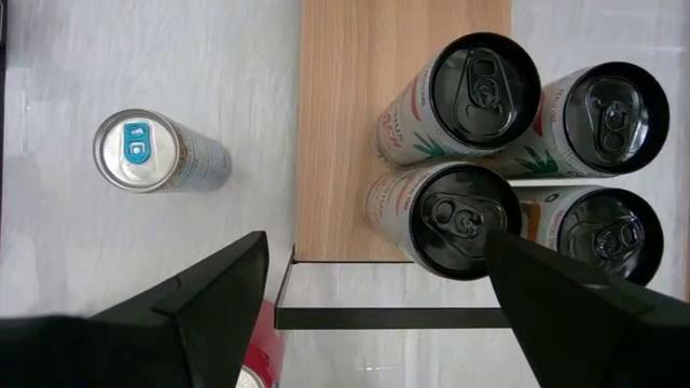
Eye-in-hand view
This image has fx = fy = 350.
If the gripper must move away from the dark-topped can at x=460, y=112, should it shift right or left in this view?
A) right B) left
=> B) left
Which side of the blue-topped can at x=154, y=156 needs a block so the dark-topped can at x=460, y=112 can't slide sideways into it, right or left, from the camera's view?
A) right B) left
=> A) right
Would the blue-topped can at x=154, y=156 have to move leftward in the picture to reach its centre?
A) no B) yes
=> A) no
